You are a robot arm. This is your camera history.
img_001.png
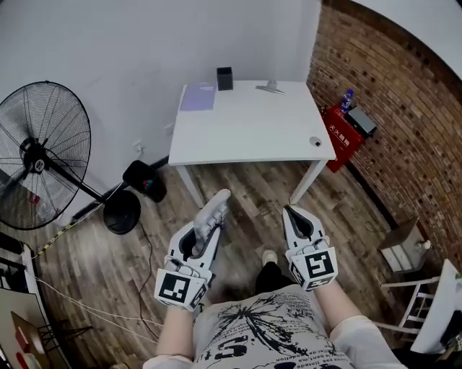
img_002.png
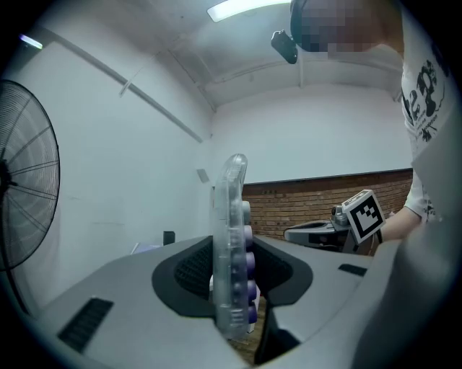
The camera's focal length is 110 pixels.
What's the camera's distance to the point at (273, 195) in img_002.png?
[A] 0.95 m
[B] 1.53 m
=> [B]
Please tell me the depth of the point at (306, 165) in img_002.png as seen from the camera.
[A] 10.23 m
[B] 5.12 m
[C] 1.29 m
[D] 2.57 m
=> [C]
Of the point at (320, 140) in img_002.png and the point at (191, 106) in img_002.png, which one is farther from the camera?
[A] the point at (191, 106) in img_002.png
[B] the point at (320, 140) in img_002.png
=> [A]
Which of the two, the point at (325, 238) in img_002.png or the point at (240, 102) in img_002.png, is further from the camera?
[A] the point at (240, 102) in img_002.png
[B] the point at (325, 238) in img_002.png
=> [A]
